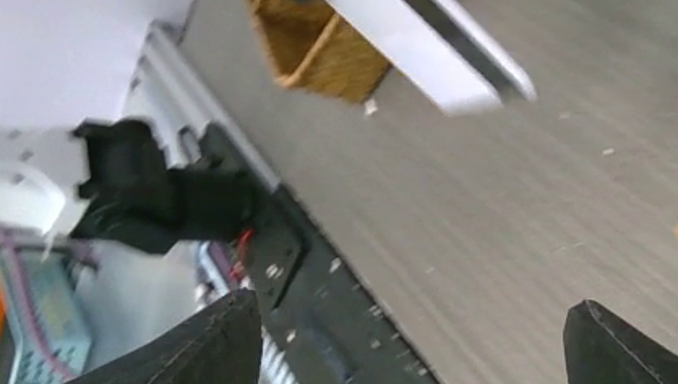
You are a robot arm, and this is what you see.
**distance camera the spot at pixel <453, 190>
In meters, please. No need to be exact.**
0.43

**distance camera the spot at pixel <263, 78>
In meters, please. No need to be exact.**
0.62

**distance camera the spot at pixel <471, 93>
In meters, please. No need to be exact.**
0.21

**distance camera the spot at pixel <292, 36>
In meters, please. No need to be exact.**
0.53

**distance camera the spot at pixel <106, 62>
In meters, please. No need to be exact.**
0.83

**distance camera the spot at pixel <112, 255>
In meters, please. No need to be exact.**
0.87

